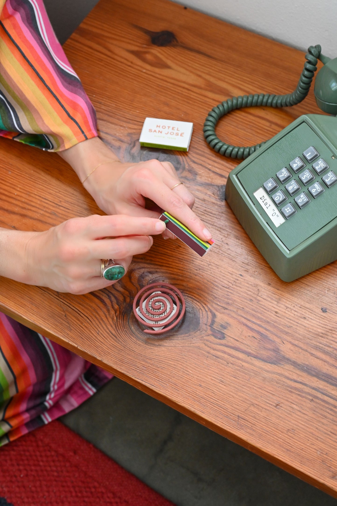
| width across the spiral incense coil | 54 millimeters |
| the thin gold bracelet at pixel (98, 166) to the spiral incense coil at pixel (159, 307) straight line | 183 millimeters |
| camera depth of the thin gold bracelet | 677 millimeters |
